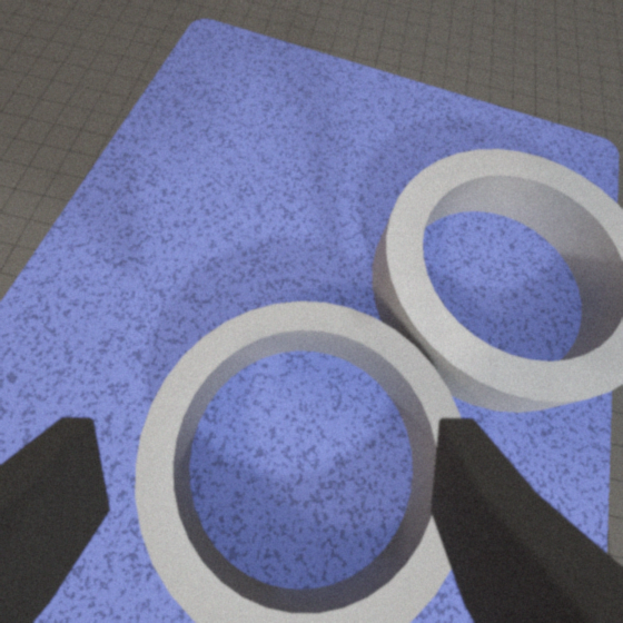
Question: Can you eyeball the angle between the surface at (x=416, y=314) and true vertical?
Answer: 89°

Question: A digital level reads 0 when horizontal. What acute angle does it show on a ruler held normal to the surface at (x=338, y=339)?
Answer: 1°

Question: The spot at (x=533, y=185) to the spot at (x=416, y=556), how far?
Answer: 143 millimeters

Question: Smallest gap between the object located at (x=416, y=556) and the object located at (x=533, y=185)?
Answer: 4 millimeters

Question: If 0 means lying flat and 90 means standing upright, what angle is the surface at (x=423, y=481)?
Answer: 90°

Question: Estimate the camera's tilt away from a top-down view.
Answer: 22°

